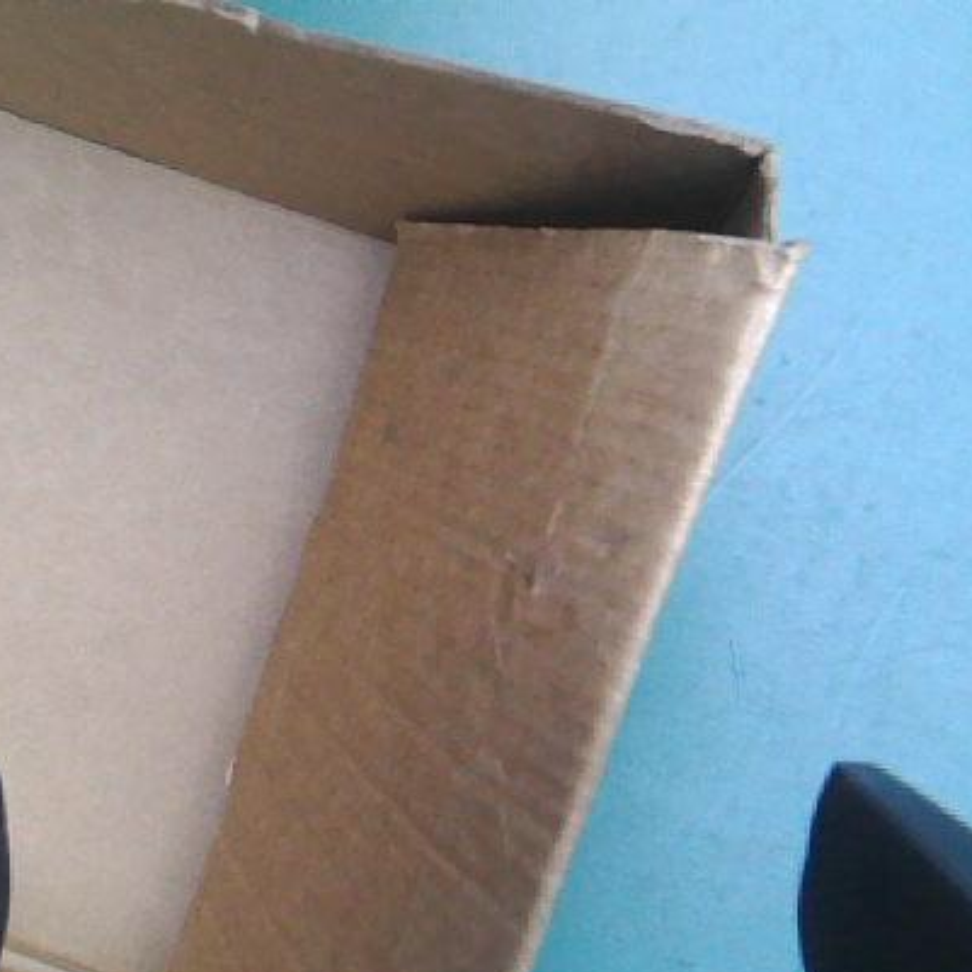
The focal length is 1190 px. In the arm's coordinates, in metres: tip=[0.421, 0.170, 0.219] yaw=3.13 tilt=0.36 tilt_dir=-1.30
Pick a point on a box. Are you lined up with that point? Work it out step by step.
Box: at (199, 413)
Going straight down, the gripper lands at: (439, 740)
Error right in the image: about -0.058 m
Error up in the image: about 0.053 m
Image right, in the arm's axes = (cos(yaw), sin(yaw)) = (cos(3.13), sin(3.13)) = (-1.000, 0.012)
Image up, in the arm's axes = (-sin(yaw), cos(yaw)) = (-0.012, -1.000)
Move = error right * image right + error up * image up = -0.058 * (-1.000, 0.012) + 0.053 * (-0.012, -1.000) = (0.057, -0.054) m
New position = tip + move = (0.421, 0.170) + (0.057, -0.054) = (0.478, 0.116) m
Distance to move = sqrt(0.057^2 + (-0.054)^2) = 0.079 m
Lined up (within 0.02 m)? 0.079 >= 0.02, so no
